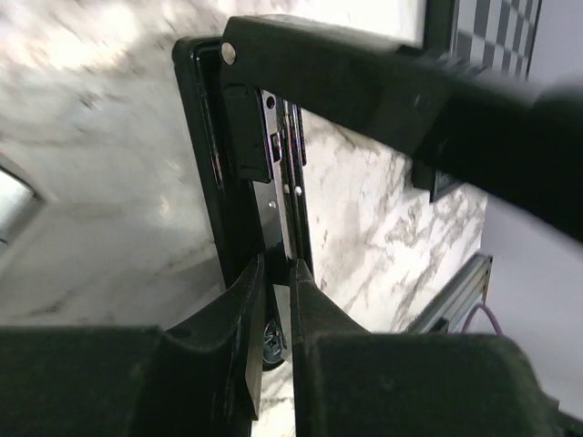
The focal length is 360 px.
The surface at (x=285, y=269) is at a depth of 151 millimetres.
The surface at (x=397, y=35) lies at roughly 224 millimetres from the camera.
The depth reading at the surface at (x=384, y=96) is 75 millimetres.
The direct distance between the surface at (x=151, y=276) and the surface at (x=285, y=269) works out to 53 millimetres.
